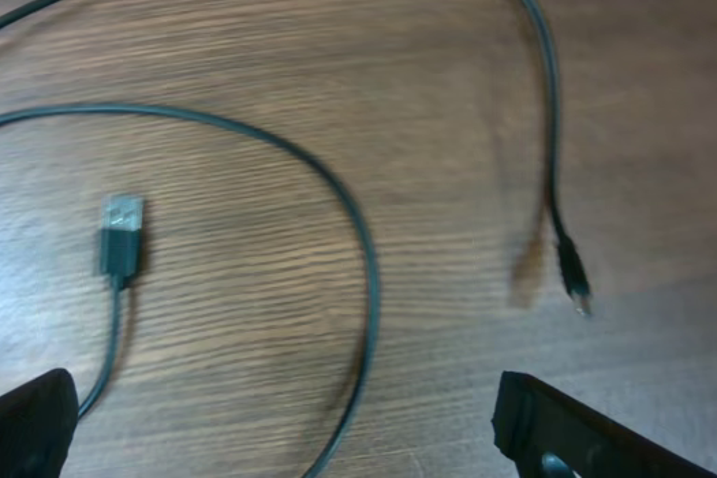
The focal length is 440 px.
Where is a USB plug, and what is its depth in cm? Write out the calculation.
Location: (123, 205)
Edges: (118, 286), (122, 196)
Size in the image = √((122 − 118)² + (286 − 196)²) = 90 px
Actual size ≈ 3.4 cm
Depth = focal length × actual size ÷ size in the image = 440 × 3.4 ÷ 90 = 16.6 cm
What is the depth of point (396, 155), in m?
0.174
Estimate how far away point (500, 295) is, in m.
0.170
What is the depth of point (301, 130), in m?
0.174
